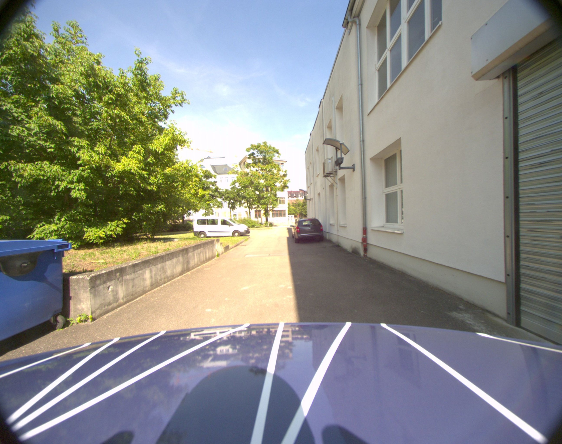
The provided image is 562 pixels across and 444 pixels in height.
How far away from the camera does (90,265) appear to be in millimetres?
4406

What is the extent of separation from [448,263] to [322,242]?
27.5ft

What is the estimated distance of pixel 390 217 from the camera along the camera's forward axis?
21.0ft

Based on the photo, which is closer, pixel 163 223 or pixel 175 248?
pixel 175 248

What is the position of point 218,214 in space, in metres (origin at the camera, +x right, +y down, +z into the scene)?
(-20.55, -2.31, 65.36)

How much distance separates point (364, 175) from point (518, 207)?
15.0 ft

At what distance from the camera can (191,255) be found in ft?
20.4

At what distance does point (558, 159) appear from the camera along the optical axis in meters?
1.99

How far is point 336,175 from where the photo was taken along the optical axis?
9719 millimetres

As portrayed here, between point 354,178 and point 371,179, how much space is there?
3.64 ft

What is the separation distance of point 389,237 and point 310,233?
6.03 meters

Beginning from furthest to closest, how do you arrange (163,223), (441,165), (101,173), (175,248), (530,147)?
(163,223) → (175,248) → (101,173) → (441,165) → (530,147)

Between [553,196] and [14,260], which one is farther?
[14,260]

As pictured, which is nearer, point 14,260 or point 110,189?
point 14,260

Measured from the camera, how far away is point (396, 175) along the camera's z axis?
583cm

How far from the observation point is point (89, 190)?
5741 millimetres

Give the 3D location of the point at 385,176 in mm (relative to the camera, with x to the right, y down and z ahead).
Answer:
(3311, -1414, 6203)

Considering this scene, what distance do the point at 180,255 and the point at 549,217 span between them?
267 inches

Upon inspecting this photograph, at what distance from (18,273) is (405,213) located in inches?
253

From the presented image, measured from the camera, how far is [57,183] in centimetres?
496

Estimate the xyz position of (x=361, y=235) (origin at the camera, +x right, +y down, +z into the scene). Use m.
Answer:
(2.85, 0.50, 6.97)

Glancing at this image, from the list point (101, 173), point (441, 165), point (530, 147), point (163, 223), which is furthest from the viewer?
point (163, 223)

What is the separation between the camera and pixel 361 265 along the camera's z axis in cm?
655
